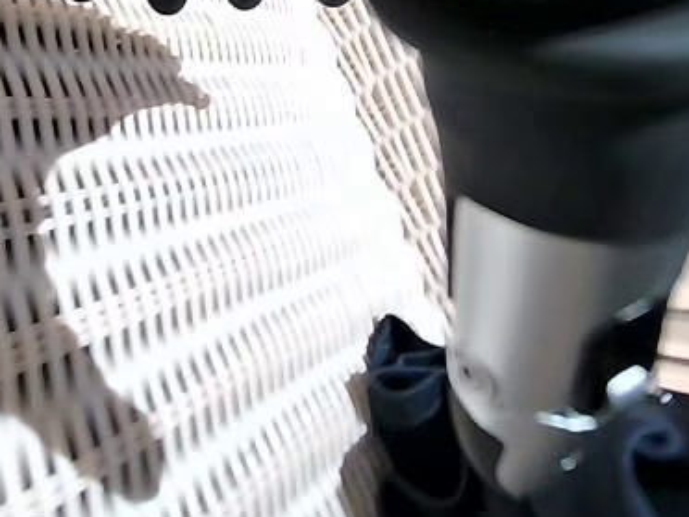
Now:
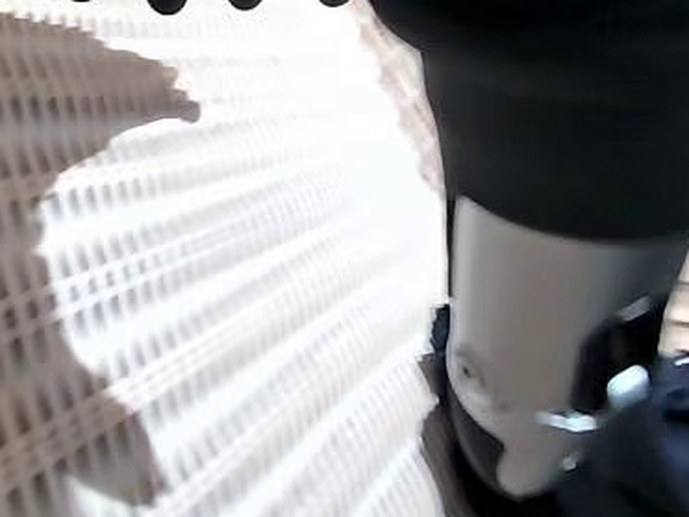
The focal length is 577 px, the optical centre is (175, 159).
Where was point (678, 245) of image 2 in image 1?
on the gripper
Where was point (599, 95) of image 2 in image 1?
on the gripper
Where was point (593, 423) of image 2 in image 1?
on the gripper
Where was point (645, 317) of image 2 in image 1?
on the gripper
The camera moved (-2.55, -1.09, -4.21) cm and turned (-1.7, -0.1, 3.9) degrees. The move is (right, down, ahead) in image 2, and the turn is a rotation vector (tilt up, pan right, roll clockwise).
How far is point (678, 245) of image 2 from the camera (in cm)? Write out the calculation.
In image 1: it moves with the camera, so can't triangulate
Estimated depth ≈ 6.5 cm
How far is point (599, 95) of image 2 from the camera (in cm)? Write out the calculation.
In image 1: it moves with the camera, so can't triangulate
Estimated depth ≈ 5.7 cm
